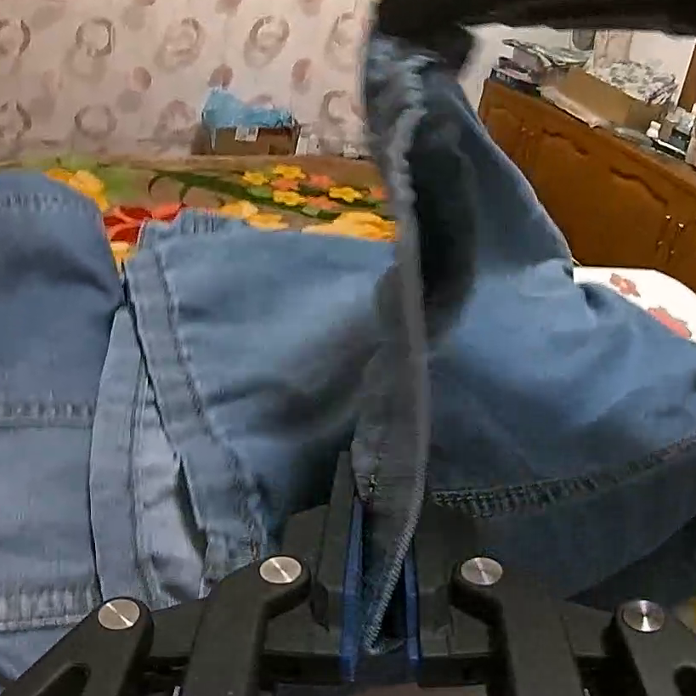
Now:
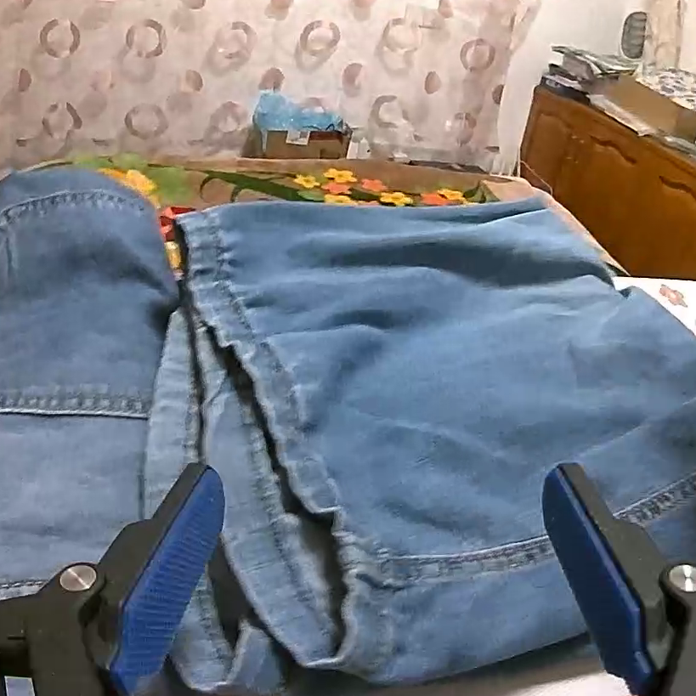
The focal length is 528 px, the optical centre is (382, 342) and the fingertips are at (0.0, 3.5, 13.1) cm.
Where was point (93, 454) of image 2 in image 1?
[40, 464]
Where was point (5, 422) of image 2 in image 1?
out of view
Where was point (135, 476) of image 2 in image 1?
[82, 484]
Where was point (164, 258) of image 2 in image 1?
[109, 260]
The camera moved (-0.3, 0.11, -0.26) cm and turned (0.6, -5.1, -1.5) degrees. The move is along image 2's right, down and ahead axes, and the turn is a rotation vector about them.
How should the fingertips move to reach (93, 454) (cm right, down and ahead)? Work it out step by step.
Match in image 1: (40, 464)
Lens distortion: too large to triangulate
Depth ~ 15.3 cm
Right of the camera ~ -9.6 cm
Down from the camera ~ 3.7 cm
From the fingertips = (right, down, depth) - fingertips = (-9.6, 3.7, 15.3) - (0.0, 3.5, 13.1) = (-9.6, 0.2, 2.2) cm
Between the fingers? no
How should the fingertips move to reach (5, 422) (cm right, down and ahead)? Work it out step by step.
Match in image 1: out of view, so can't triangulate
Depth ~ 14.7 cm
Right of the camera ~ -13.1 cm
Down from the camera ~ 2.8 cm
From the fingertips = (right, down, depth) - fingertips = (-13.1, 2.8, 14.7) - (0.0, 3.5, 13.1) = (-13.1, -0.7, 1.6) cm
Between the fingers? no
